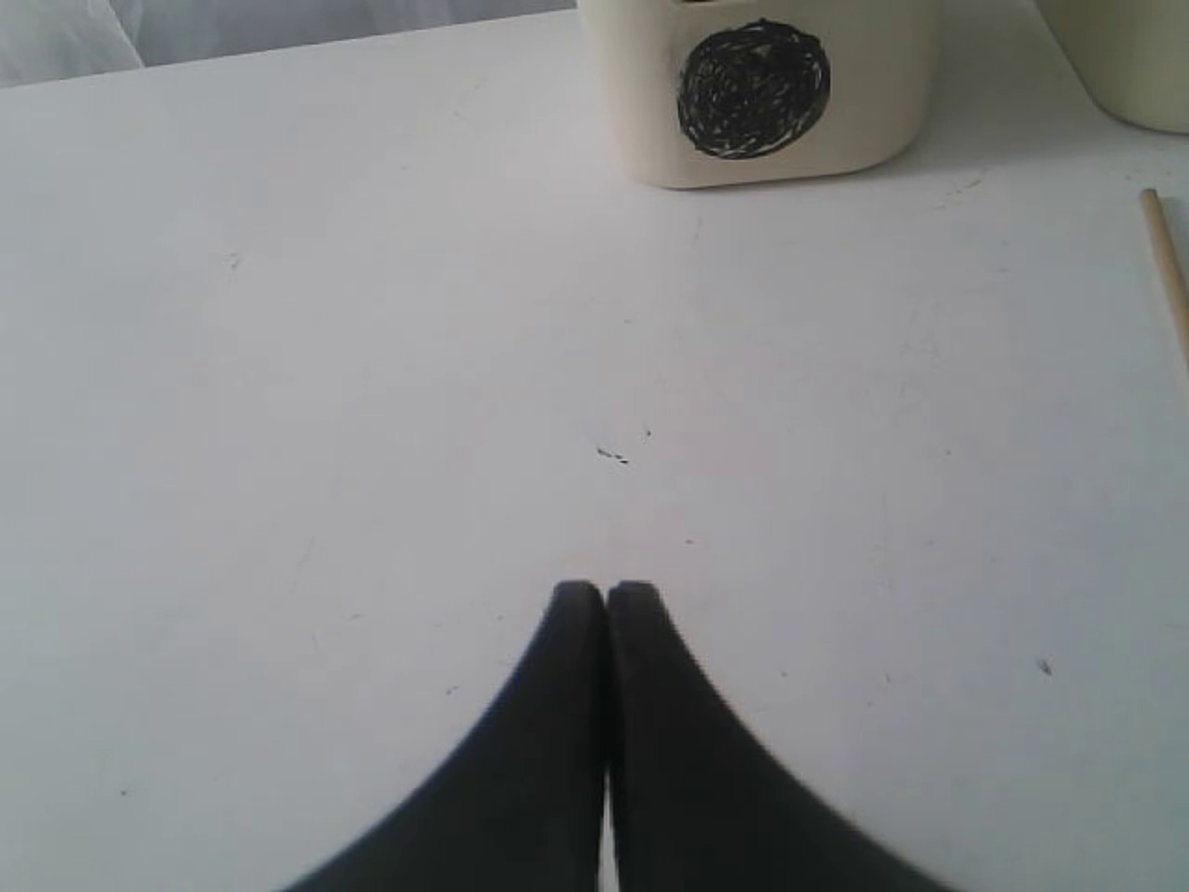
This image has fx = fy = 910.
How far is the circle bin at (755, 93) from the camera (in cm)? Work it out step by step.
Actual span ≈ 14.2 cm
Edge pixels: (602, 93), (927, 93)
Span in the image = 927 − 602 = 325 px
Depth = focal length × actual span / span in the image = 910 × 14.2 / 325 = 39.8 cm
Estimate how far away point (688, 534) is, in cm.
29.0
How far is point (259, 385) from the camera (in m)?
0.39
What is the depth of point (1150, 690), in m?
0.23
